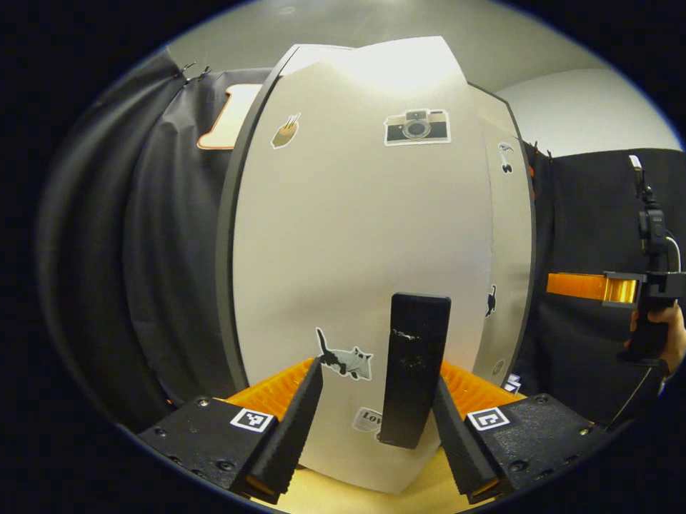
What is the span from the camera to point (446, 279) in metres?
0.129

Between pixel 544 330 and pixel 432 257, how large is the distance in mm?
1296

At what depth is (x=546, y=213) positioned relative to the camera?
766 millimetres

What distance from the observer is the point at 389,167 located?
148mm

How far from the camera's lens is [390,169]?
14.8cm

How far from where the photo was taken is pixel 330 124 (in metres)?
0.175

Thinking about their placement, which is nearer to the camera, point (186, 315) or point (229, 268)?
point (229, 268)

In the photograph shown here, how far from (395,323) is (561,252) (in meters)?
1.216

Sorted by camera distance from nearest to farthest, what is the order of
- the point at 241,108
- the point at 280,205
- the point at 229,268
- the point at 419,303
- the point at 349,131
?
1. the point at 419,303
2. the point at 349,131
3. the point at 280,205
4. the point at 229,268
5. the point at 241,108

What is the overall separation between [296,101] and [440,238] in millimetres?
233

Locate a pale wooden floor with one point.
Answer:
(371, 497)

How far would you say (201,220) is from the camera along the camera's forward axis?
503mm

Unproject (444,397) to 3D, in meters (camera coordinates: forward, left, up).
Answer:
(0.083, -0.047, -0.078)

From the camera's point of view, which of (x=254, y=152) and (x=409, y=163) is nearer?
(x=409, y=163)

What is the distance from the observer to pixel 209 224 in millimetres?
509

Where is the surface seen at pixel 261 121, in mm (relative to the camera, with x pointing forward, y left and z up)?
(229, 109, 192)

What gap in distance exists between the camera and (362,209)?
6.21 inches

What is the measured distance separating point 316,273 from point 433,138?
144mm
